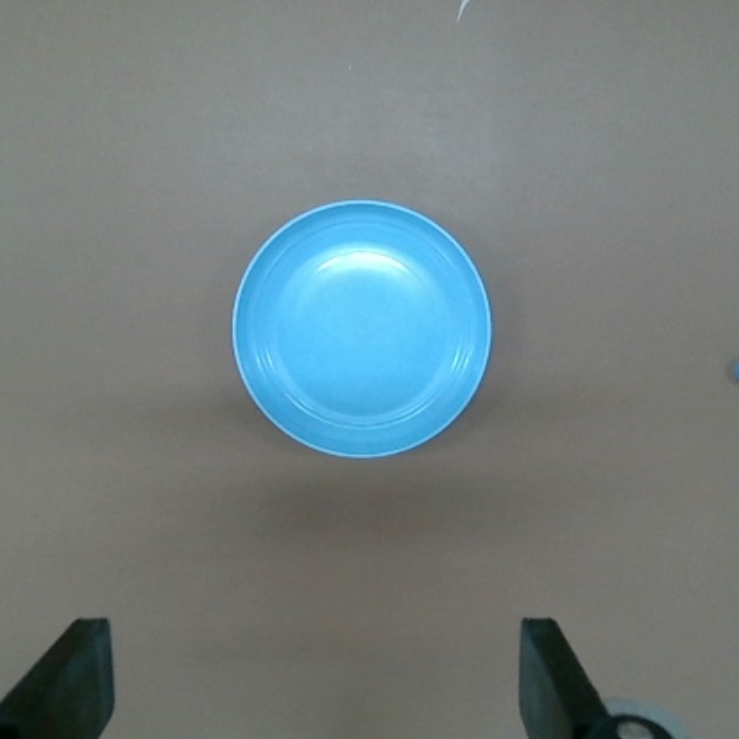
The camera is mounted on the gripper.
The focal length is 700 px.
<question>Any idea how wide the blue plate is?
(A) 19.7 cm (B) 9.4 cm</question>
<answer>(A) 19.7 cm</answer>
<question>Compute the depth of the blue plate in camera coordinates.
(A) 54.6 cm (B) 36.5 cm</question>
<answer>(A) 54.6 cm</answer>
